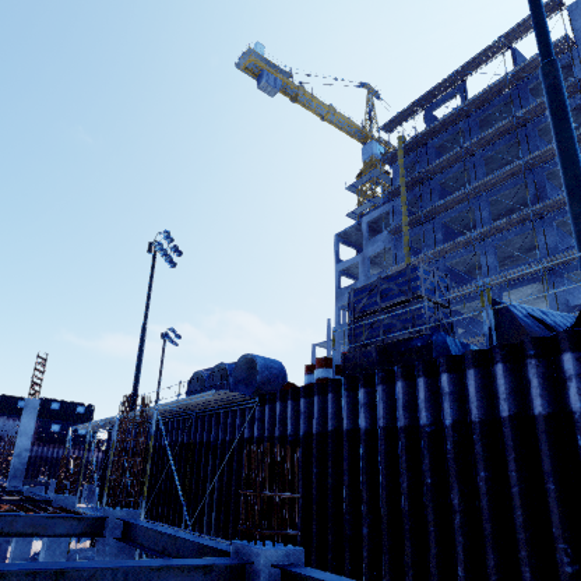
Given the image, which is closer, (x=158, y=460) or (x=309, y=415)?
(x=309, y=415)

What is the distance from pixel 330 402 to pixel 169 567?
6.88 m

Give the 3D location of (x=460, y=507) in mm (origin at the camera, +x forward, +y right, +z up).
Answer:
(7669, 2804, -3704)

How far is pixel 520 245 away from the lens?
37.2 m

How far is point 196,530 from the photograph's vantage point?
13.5 m

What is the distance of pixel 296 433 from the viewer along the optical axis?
11.4 metres

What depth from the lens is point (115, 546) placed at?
7885 mm

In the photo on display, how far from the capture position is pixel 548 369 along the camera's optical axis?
7488 millimetres

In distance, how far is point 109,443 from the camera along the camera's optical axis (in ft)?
72.4

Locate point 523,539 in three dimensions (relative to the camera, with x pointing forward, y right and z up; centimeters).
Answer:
(683, 340, -374)

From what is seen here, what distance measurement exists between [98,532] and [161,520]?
8519 mm

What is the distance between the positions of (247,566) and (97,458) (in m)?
45.9

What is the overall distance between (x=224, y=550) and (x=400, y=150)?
42.9 metres

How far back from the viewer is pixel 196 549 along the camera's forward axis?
594 cm

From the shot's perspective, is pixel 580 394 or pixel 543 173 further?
pixel 543 173

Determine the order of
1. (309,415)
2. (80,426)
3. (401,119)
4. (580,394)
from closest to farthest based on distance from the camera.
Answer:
(580,394), (309,415), (80,426), (401,119)

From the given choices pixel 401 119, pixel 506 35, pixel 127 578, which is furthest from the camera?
pixel 401 119

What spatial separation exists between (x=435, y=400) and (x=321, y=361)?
4.06 metres

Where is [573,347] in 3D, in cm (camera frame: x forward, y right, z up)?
(726, 416, -91)

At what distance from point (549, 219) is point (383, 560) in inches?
1231

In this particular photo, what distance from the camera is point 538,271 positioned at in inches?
1293

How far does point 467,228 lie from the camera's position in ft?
140

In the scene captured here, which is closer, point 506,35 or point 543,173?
point 543,173
